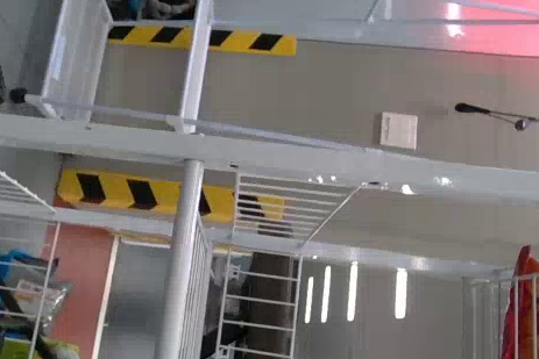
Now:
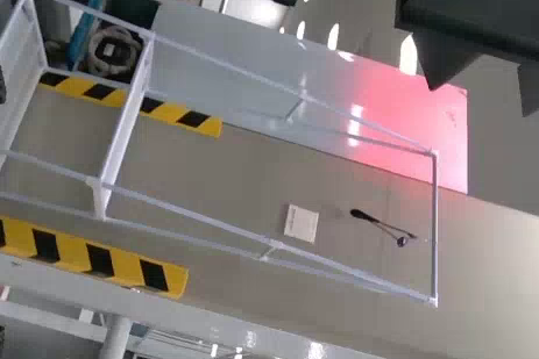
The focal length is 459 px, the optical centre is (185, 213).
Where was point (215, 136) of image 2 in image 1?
[292, 55]
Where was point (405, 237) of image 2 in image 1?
[525, 121]
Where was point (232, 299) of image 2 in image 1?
[333, 218]
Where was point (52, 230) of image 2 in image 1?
[145, 178]
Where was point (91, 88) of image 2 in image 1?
[158, 33]
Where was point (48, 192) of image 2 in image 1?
hidden
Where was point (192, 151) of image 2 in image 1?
[270, 75]
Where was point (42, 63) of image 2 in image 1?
[107, 19]
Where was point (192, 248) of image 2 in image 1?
hidden
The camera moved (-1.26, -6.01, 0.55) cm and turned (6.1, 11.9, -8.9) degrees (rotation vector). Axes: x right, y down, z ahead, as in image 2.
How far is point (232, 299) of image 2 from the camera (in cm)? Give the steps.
Same point in image 1: (333, 218)
Lens distortion: small
With the camera's turn undone = (333, 218) rotated by (-6.1, -11.9, 8.9) degrees = (228, 281)
Disparity in y = 281 - 299 = -18 px
Pixels from centre = 281 - 213 = 68 px
Depth = (focal length × move down - pixels from centre × move ahead) / disparity = (459 × (-6.01) - 68 × 0.55) / (-18) = (-2758.59 - 37.4) / (-18) = -2795.99 / (-18) = 155.3 cm
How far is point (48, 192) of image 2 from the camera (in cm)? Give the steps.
Same point in image 1: hidden, so can't triangulate
Estimated depth ≈ 159.2 cm
